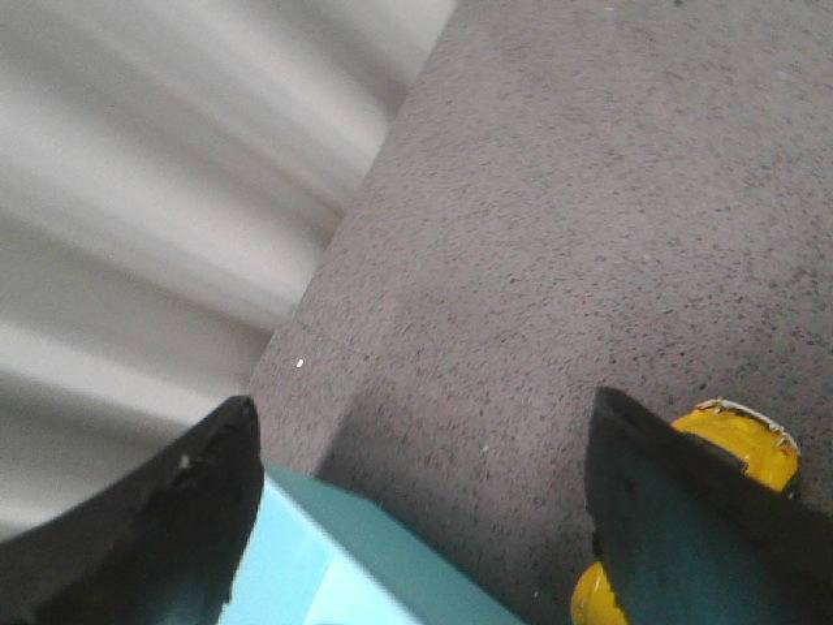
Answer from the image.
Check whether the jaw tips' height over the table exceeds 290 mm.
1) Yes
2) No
2
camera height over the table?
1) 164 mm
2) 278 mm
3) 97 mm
2
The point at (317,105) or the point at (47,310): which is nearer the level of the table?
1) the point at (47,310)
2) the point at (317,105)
2
